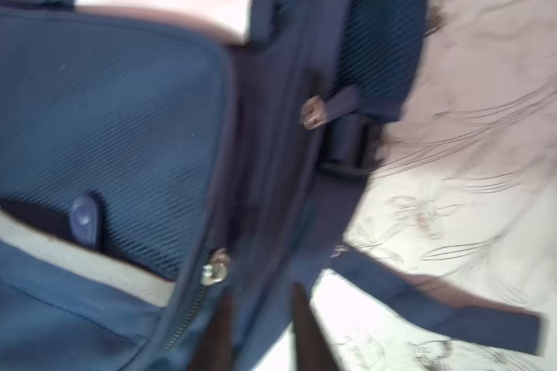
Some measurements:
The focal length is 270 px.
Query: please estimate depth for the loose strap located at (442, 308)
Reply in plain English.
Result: The camera is 187 mm from the loose strap located at (442, 308).
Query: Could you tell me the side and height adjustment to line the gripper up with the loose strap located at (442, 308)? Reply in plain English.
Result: The move is 127 mm to the right and 88 mm down.
